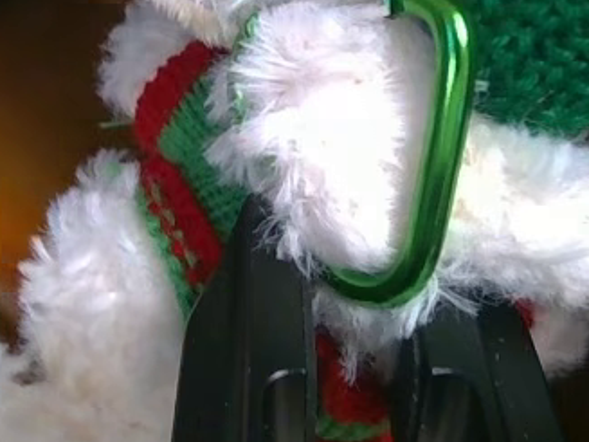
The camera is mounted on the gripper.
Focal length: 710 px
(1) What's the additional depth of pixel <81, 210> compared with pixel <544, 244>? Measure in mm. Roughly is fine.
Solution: 41
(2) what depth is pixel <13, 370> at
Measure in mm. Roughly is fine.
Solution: 133
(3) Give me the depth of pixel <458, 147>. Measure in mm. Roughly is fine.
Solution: 73
